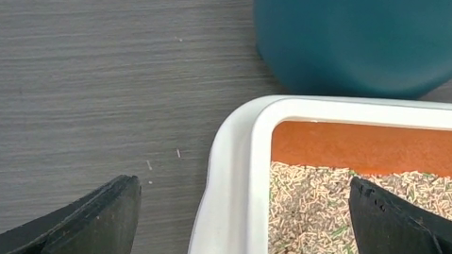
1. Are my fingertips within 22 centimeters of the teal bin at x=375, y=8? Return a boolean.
True
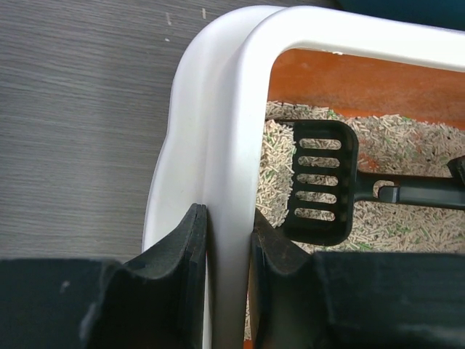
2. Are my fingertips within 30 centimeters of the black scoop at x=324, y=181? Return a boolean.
True
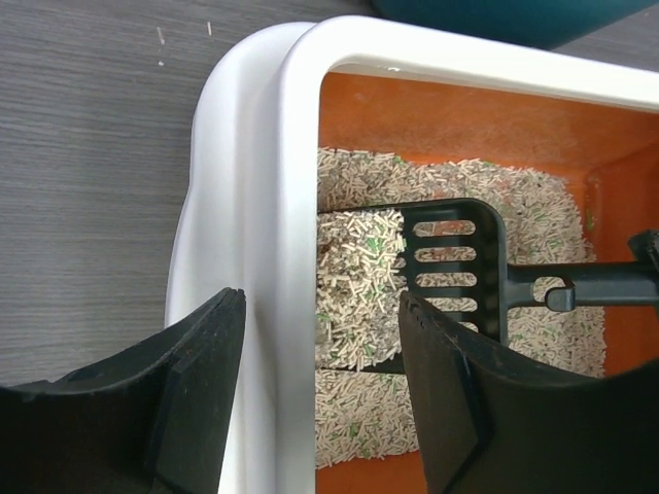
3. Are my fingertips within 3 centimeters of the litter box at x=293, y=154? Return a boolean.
False
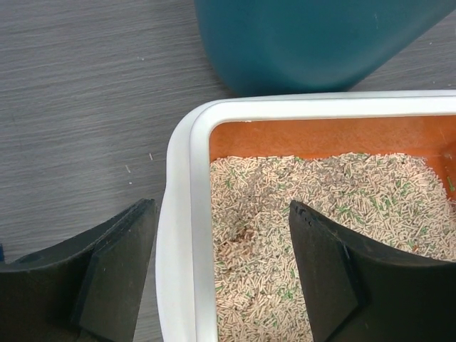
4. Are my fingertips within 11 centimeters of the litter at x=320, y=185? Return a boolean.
False
